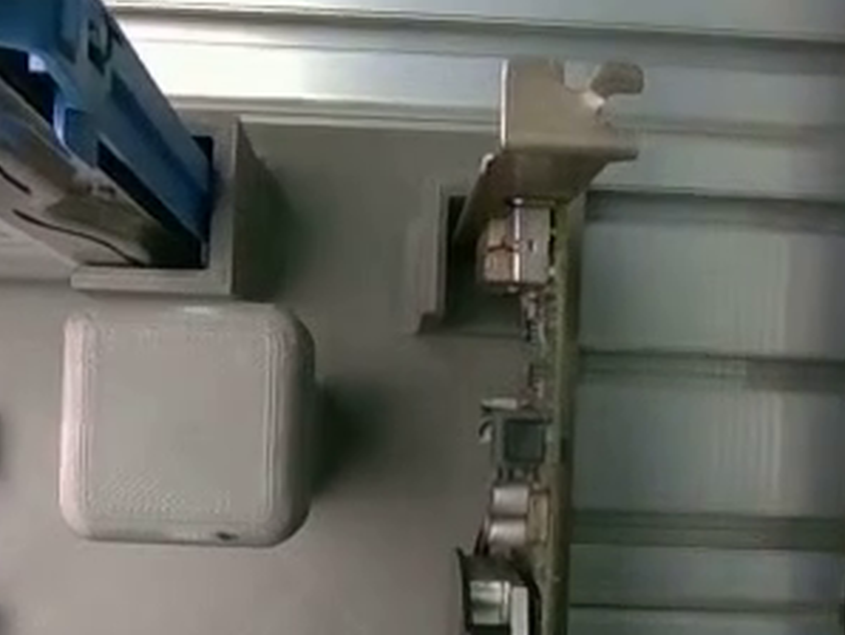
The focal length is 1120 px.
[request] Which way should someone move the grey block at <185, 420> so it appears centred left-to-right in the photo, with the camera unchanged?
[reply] right
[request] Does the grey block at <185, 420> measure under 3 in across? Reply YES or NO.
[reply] YES
